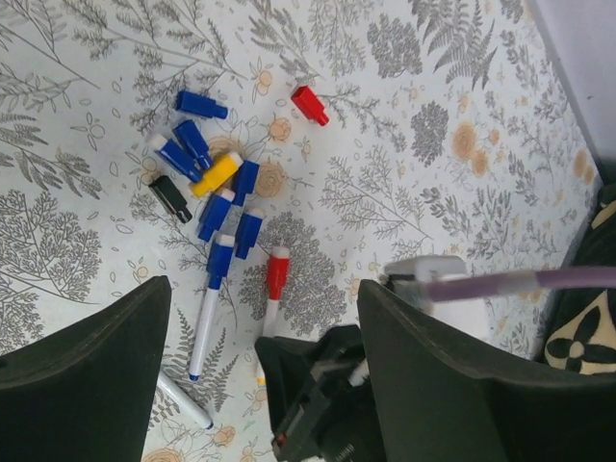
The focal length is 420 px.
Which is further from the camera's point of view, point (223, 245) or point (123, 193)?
point (223, 245)

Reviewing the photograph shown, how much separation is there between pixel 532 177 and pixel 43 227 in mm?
565

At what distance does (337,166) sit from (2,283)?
257 millimetres

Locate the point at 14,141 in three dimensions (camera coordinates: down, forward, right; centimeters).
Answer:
(-4.9, 21.5, -16.2)

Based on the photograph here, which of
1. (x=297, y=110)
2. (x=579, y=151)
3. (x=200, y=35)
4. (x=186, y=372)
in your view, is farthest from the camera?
(x=579, y=151)

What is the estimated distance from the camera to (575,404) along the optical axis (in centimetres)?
4.9

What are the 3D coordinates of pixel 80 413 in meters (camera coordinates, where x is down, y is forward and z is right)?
(0.034, 0.074, -0.043)

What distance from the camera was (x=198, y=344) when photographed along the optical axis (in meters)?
0.297

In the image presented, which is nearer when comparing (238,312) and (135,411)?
(135,411)

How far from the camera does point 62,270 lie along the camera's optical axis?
239 millimetres

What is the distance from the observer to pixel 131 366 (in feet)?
0.337

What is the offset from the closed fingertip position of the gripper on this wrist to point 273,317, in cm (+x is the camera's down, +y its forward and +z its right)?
(5.1, 19.4, -1.4)

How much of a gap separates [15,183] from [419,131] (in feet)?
1.126

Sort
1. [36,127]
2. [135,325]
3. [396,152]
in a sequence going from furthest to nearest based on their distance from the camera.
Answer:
1. [396,152]
2. [36,127]
3. [135,325]

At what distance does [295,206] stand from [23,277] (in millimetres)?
197

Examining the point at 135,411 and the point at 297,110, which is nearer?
the point at 135,411

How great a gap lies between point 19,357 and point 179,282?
21.9 cm

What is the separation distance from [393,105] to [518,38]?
218 millimetres

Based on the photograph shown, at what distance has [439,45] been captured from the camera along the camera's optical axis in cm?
41.3

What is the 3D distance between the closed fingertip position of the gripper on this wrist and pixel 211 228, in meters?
0.150

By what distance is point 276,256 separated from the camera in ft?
1.079

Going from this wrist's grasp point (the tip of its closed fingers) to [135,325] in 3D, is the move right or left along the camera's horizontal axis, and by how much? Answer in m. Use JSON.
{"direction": "left", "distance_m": 0.030}

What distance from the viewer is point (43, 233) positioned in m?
0.230

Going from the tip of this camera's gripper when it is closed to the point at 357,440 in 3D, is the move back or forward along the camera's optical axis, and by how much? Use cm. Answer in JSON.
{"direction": "forward", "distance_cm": 6.8}

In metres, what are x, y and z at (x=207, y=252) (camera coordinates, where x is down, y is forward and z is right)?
(0.016, 0.298, -0.074)

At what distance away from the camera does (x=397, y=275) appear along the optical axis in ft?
0.680

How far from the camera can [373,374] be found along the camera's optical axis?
13.0cm
